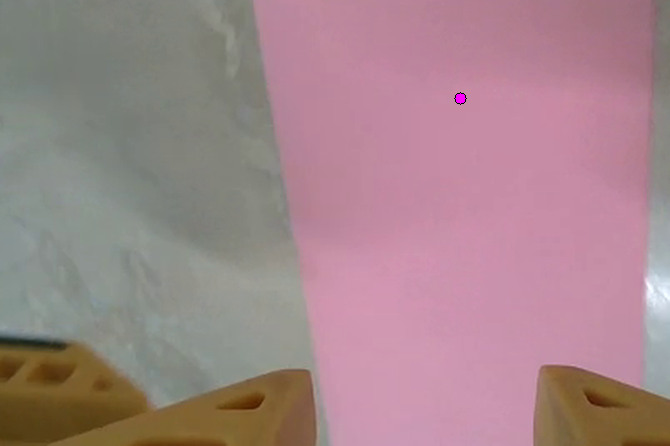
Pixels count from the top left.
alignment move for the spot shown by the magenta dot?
Right by 0.6 centimetres, up by 2.4 centimetres.
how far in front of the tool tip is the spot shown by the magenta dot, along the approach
5.6 centimetres.
